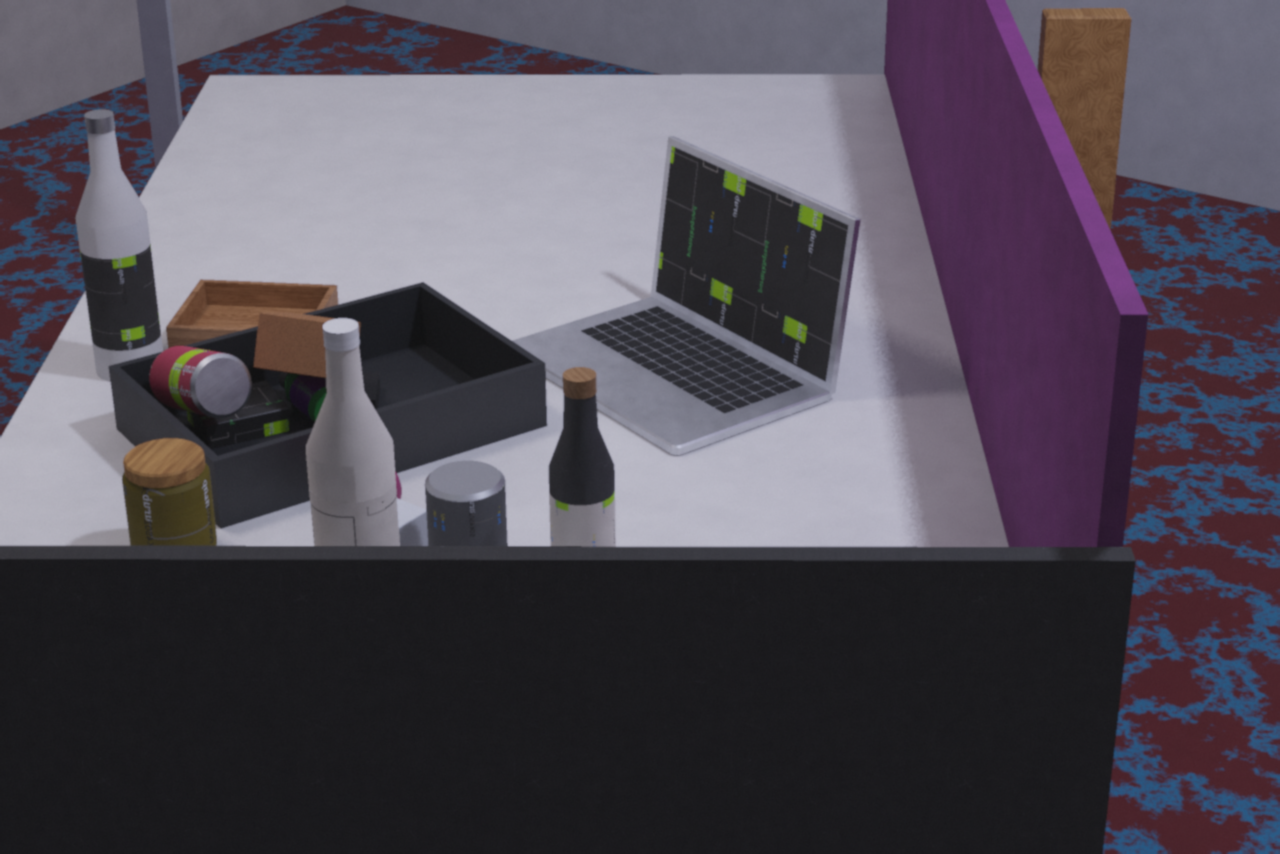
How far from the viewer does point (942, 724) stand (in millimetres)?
1717

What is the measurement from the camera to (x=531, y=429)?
2.357 m

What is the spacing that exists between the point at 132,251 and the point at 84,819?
816mm

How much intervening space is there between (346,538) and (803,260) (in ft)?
2.299

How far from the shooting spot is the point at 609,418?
93.83 inches

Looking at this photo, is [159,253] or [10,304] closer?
[159,253]

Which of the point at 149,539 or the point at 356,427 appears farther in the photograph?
the point at 149,539

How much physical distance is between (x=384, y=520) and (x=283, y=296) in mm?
754

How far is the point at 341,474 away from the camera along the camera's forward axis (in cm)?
190.5

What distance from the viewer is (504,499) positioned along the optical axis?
2.042 metres

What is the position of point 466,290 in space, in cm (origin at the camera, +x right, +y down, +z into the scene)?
(-21.0, -16.5, 268.6)

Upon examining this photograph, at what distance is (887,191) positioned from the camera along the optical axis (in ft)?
9.732

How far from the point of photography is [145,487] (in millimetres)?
2071

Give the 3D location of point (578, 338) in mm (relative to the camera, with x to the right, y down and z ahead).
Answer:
(-70, -101, 2535)

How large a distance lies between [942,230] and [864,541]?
64.0 cm

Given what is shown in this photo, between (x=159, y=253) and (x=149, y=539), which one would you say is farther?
(x=159, y=253)

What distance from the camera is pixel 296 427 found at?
2.363 meters

